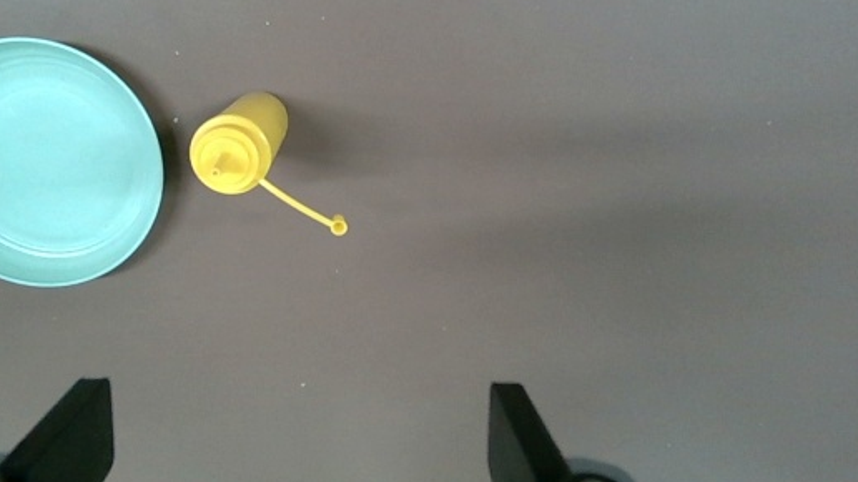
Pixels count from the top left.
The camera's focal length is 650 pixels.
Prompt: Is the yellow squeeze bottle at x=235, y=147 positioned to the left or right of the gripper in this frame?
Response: left

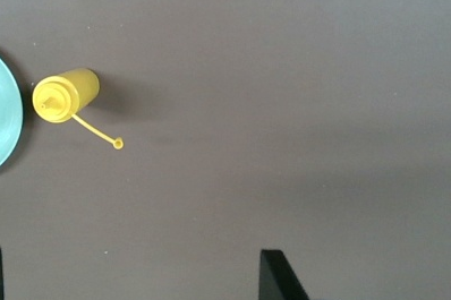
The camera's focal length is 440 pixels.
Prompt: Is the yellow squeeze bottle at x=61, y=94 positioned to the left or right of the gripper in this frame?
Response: left

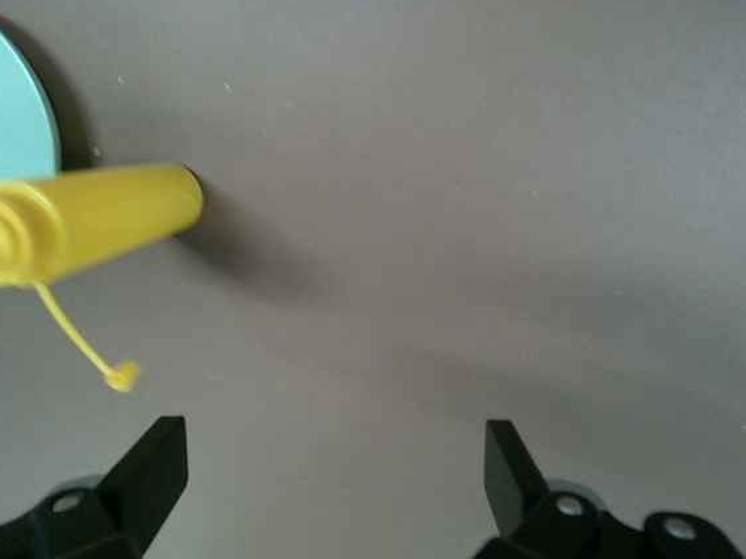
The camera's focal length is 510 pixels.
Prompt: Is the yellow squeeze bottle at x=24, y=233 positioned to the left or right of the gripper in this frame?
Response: left

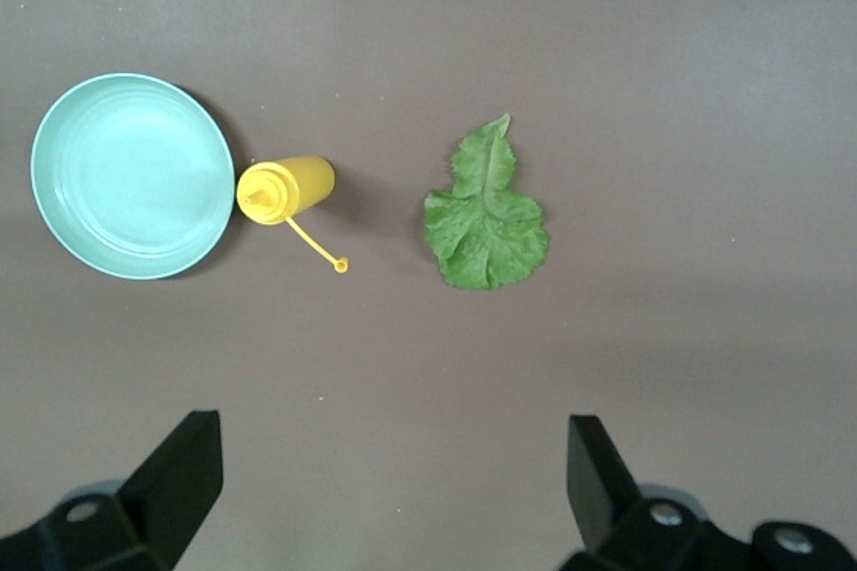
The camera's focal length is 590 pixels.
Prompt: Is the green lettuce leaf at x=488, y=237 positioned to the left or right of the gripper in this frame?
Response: right

